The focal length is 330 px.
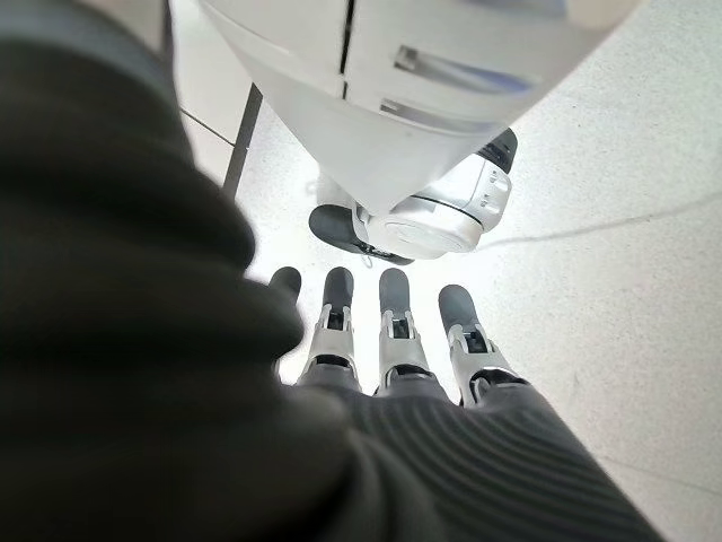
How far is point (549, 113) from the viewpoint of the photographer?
48.0 centimetres

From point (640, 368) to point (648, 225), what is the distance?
0.220m

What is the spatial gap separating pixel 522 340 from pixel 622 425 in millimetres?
203

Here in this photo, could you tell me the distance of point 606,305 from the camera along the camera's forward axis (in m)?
0.508

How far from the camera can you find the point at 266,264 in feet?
1.670

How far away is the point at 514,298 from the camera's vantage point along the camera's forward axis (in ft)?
1.700

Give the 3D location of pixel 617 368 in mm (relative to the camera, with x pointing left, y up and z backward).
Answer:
(-441, -142, -512)

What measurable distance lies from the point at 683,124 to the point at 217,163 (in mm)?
674

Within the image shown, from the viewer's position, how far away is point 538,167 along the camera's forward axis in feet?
1.608

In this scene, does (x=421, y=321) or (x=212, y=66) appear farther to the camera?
(x=421, y=321)

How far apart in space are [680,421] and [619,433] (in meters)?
0.098

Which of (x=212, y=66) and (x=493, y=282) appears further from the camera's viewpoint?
(x=493, y=282)

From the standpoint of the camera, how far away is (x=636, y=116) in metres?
0.478

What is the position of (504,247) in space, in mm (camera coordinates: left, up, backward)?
(-263, 44, -508)

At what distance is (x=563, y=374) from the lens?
52.0 cm

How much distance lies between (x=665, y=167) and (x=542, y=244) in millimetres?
209

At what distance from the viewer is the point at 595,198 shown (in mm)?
494

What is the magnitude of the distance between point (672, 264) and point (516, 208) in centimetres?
25.2

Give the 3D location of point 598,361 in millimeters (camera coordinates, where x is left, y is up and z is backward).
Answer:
(-412, -132, -514)

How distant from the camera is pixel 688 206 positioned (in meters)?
0.483
